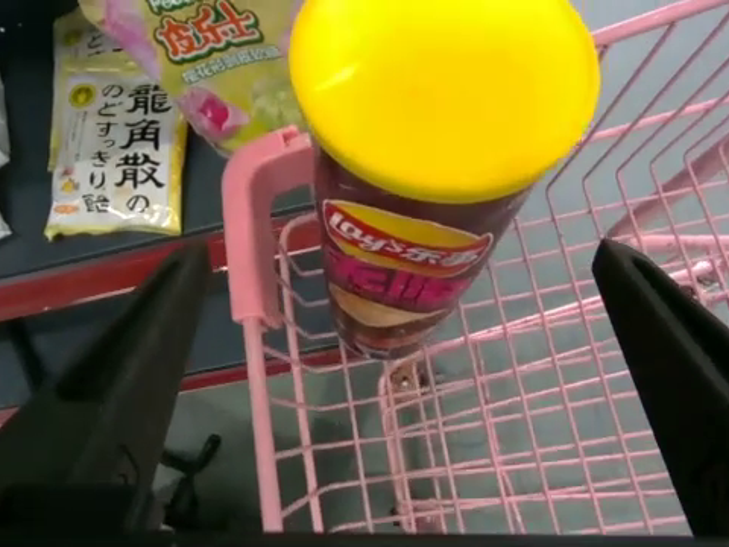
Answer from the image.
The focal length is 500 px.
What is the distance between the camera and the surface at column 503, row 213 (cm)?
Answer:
11.9 centimeters
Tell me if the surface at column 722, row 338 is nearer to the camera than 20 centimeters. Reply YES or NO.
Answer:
YES
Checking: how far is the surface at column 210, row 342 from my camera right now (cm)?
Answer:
84.3 centimeters
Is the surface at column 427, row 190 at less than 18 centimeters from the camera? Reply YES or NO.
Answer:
YES
